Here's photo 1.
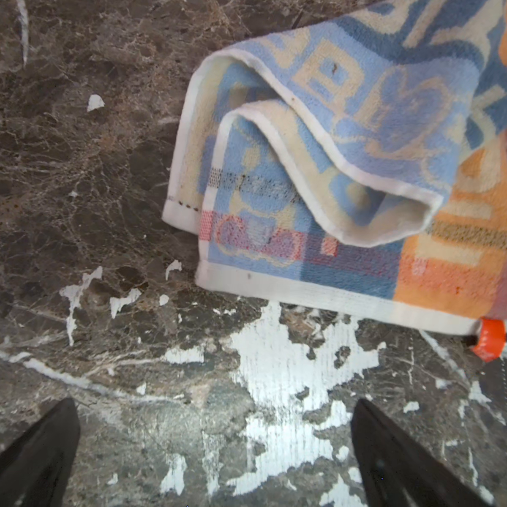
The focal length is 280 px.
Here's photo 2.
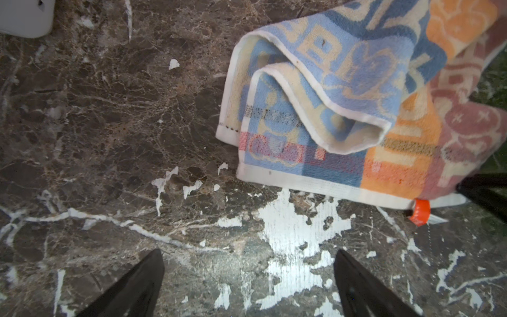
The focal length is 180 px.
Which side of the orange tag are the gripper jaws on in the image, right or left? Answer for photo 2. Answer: Left
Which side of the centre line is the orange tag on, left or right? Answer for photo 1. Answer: Right
